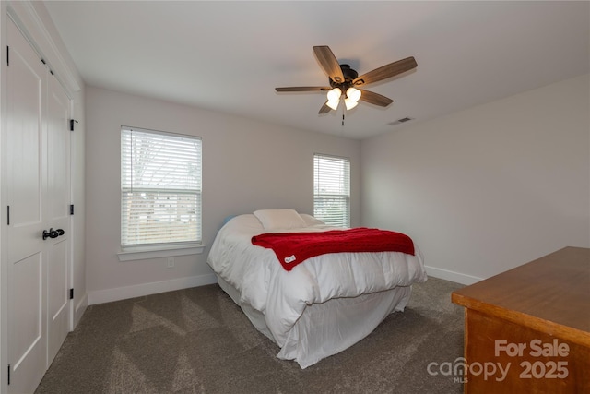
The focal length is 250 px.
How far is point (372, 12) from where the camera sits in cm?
175

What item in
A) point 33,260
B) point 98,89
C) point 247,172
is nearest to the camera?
point 33,260

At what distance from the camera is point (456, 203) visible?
144 inches

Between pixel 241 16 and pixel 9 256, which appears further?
pixel 241 16

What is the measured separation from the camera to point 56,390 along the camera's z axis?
1.54 meters

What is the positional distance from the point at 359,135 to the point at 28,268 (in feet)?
15.2

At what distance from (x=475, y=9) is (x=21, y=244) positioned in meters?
3.16

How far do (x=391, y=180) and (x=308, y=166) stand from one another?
61.0 inches

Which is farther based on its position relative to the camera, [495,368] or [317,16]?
[317,16]

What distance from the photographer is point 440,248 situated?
3.86 m

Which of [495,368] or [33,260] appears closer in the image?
[495,368]

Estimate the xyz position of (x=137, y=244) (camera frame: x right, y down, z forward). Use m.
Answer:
(-1.93, 0.59, 3.09)

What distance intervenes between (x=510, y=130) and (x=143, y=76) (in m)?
4.32

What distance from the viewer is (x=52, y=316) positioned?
1815 millimetres

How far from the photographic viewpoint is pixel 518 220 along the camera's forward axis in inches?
121

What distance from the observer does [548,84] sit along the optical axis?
2811 mm

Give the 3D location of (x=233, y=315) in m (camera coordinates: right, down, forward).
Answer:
(-0.63, 1.21, 2.57)

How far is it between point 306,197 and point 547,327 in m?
3.90

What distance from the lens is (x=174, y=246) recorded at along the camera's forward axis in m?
3.28

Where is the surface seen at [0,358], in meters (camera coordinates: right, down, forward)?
(-1.37, 0.75, 1.17)

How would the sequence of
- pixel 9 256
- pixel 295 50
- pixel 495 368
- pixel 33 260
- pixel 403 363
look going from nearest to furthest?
pixel 495 368, pixel 9 256, pixel 33 260, pixel 403 363, pixel 295 50

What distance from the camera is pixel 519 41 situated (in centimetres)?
204

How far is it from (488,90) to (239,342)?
376 cm
